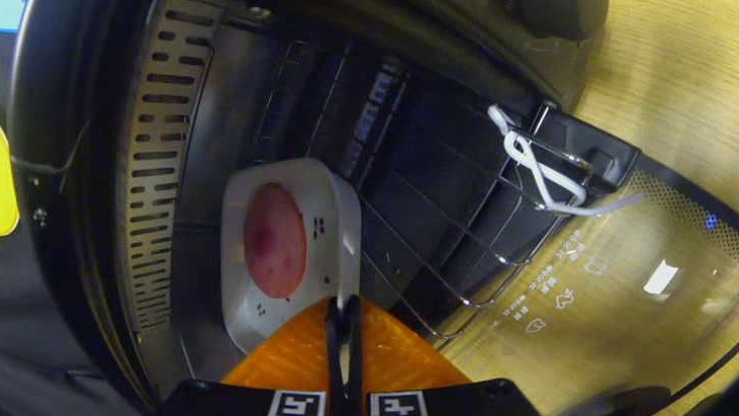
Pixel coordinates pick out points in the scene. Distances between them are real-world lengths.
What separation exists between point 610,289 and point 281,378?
14.5cm

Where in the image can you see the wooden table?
[706,50]

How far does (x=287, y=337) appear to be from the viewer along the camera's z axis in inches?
4.38

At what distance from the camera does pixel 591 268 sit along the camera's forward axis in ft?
0.421

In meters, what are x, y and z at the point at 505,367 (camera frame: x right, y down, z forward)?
(0.078, 0.108, 0.153)

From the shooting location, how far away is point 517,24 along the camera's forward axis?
7.4 centimetres

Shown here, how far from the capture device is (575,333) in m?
0.128

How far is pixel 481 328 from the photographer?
17.1cm

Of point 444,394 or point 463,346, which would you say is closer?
point 444,394

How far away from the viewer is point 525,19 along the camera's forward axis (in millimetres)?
72

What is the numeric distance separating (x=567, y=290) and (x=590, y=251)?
25 millimetres

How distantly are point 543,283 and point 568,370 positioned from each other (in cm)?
6.2

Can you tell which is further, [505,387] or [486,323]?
[486,323]

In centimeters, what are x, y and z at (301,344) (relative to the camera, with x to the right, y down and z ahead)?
(-2.3, 5.8, 10.7)

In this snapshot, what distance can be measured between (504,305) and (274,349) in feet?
0.405

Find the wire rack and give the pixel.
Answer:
[445, 222]

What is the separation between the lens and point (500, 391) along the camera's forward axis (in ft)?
0.222

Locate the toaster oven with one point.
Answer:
(303,50)

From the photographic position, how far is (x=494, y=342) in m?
0.163

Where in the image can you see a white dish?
(291, 253)
